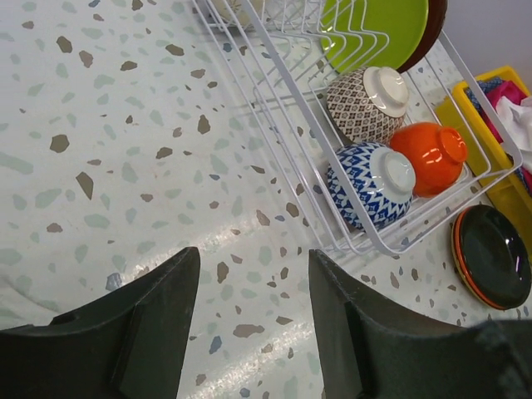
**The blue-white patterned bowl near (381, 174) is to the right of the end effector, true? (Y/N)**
Y.

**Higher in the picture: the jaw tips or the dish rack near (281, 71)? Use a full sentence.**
In the picture, the dish rack near (281, 71) appears higher than the jaw tips.

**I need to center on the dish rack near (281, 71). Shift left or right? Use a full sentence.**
To bring the tool in line with the dish rack near (281, 71), nudge it right.

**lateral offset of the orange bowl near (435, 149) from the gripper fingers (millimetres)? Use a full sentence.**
The off-center distance of the orange bowl near (435, 149) from the gripper centerline is 221 millimetres to the right.

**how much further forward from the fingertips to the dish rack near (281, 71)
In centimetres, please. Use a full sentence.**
In the pointing direction, the distance still to close between the jaws and the dish rack near (281, 71) is 19.6 centimetres.

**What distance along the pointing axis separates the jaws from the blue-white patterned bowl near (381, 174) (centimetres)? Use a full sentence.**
The fingertips would draw level with the blue-white patterned bowl near (381, 174) after a forward move of 17.5 centimetres.

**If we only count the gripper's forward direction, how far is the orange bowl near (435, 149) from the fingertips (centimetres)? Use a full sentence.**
Projected onto the approach axis, the distance from the fingertips to the orange bowl near (435, 149) comes to 24.5 centimetres.

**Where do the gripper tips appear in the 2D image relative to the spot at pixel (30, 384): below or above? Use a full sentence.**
In the 2D image, the gripper tips are above the spot at pixel (30, 384).

